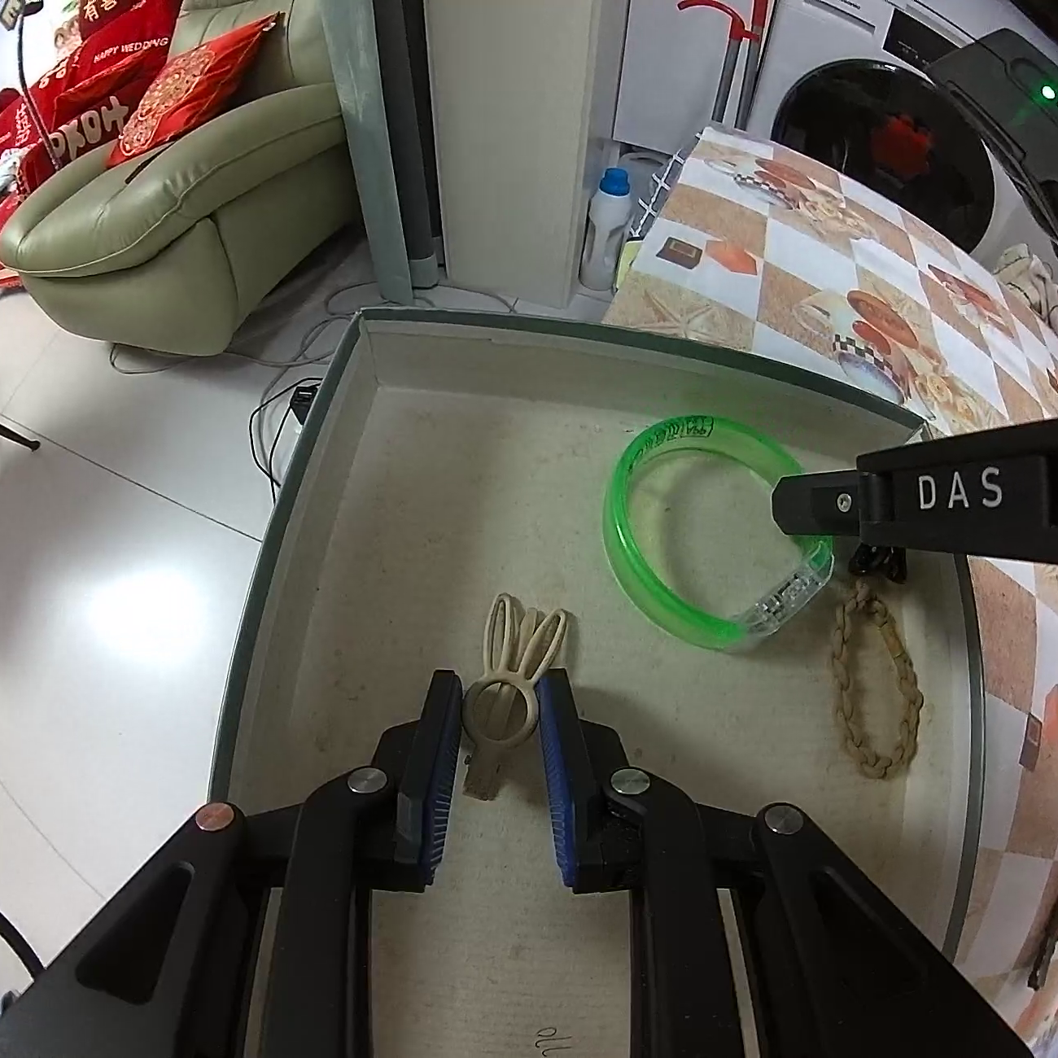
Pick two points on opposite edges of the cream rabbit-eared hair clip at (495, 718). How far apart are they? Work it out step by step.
Real size ≈ 5.3 cm
Opposite edges: (470, 796), (533, 608)
Size in the image = √((533 − 470)² + (796 − 608)²) = 198 px
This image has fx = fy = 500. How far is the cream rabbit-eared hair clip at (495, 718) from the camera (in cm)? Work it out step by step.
Distance = focal length × real size / size in the image = 500 × 5.3 / 198 = 13.4 cm
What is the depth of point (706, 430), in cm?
15.4
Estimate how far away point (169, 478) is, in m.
0.806
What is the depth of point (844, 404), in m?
0.142
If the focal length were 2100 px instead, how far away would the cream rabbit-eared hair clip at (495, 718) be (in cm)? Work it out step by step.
Distance = focal length × real size / size in the image = 2100 × 5.3 / 198 = 56.2 cm
